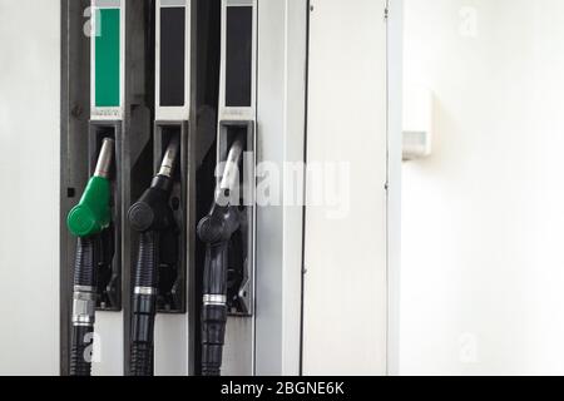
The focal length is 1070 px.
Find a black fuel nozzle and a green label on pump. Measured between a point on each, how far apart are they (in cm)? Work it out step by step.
Black fuel nozzle: pixel (148, 261), depth ~ 229.2 cm
Green label on pump: pixel (108, 59), depth ~ 234.6 cm
Offset across the image ~ 45.1 cm
Depth offset = 234.6 - 229.2 = 5.4 cm
Total distance = sqrt(offset across the image**2 + depth offset**2) = sqrt(45.1**2 + 5.4**2) = 45.4 cm
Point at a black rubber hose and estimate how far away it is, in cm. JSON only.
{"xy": [144, 306], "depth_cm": 227.0}
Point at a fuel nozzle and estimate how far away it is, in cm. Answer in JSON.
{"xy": [218, 261], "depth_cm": 227.0}
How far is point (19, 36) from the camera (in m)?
2.502
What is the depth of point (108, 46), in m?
2.349
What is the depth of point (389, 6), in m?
2.441
